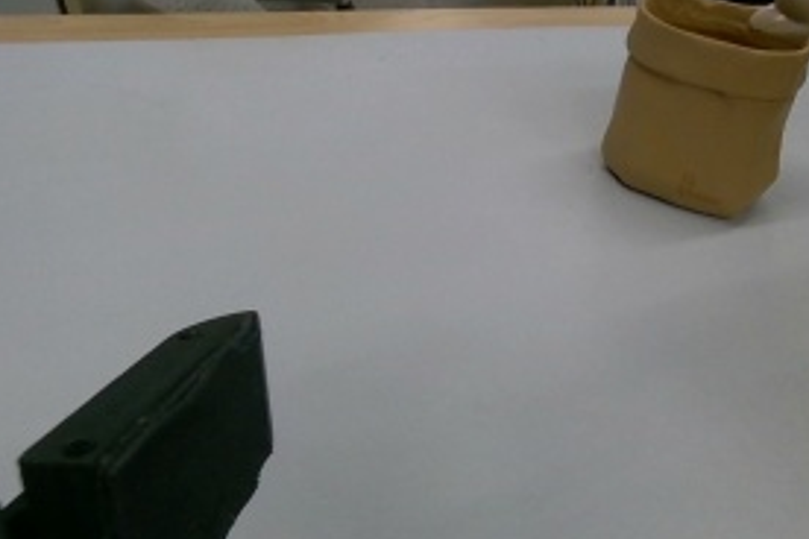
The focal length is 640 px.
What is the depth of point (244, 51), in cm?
36.2
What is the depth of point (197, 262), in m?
0.231
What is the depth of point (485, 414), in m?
0.198
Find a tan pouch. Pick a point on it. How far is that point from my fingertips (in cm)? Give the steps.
Where the fingertips would meet: pixel (535, 341), depth ≈ 11.4 cm
Tan pouch: pixel (702, 101), depth ≈ 26.4 cm
Ahead = object depth - fingertip depth = 26.4 - 11.4 = 15.0 cm
Right of the fingertips ≈ 8.2 cm
Down from the fingertips ≈ -9.0 cm
Straight-line distance = sqrt(ahead^2 + right^2 + down^2) = sqrt(15.0^2 + 8.2^2 + (-9.0)^2) = 19.3 cm
